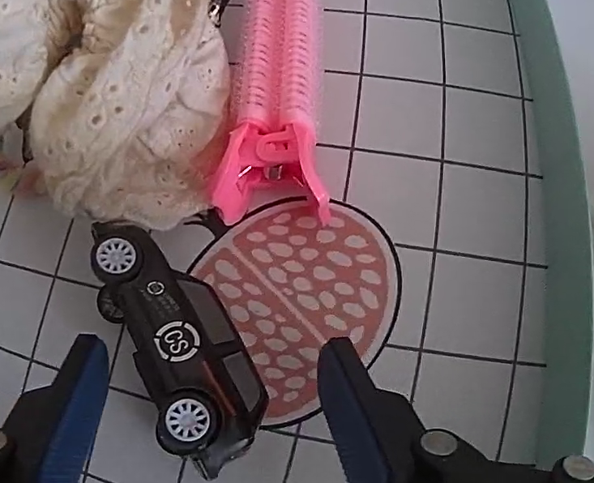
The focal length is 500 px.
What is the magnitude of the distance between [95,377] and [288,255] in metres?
0.07

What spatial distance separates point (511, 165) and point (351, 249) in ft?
0.20

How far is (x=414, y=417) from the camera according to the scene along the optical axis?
8.9 cm

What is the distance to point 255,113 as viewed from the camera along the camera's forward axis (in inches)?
5.33

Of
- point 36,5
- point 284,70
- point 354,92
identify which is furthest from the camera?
point 354,92

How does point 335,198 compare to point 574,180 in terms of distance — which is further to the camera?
point 335,198

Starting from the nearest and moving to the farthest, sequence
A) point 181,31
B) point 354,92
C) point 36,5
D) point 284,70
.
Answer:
1. point 36,5
2. point 181,31
3. point 284,70
4. point 354,92

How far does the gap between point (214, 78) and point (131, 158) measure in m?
0.04

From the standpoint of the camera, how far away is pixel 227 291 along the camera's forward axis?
0.15m

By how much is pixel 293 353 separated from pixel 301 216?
0.134ft

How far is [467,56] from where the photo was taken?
164mm

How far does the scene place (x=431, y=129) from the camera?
15.7cm

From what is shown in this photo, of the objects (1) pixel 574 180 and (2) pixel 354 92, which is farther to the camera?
(2) pixel 354 92

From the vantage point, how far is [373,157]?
0.15m

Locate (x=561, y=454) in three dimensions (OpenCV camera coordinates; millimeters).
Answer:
(70, 54, 106)

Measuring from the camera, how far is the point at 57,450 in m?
0.07

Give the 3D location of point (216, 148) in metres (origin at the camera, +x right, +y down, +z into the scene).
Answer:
(-0.022, -0.026, 0.135)

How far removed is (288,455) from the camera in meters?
0.13

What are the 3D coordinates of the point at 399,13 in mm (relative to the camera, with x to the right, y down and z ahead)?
(41, -84, 172)

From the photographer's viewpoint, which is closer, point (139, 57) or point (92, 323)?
point (139, 57)

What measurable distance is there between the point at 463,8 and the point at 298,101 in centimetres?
9.0

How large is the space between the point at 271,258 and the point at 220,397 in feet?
0.17

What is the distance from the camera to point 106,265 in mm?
115
